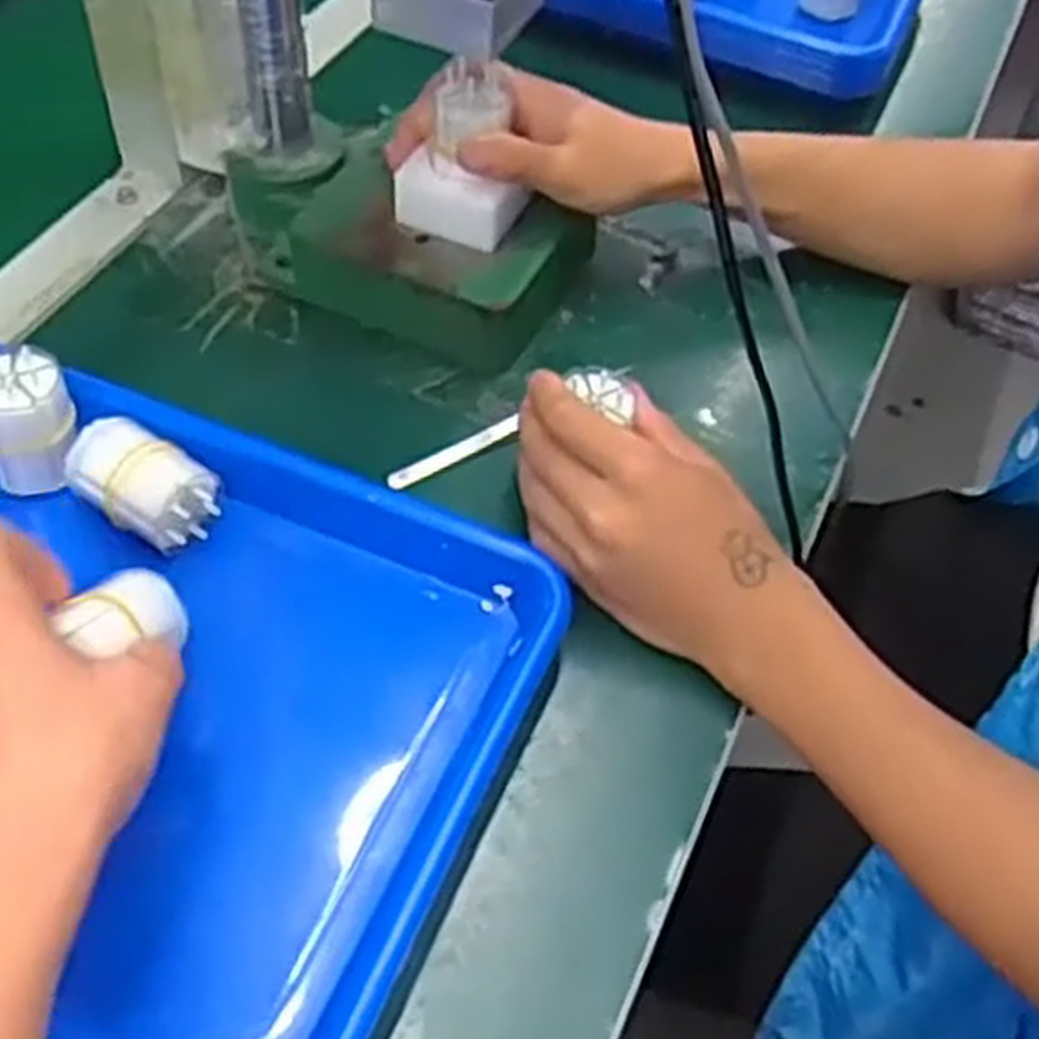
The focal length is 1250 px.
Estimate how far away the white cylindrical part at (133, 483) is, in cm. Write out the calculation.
Edges: (72, 442), (209, 524)
Actual span: about 6.9 cm
Span in the image = sqrt((209 - 72)^2 + (524 - 442)^2) = 160 px
Depth = focal length * actual span / span in the image = 1250 * 6.9 / 160 = 53.9 cm
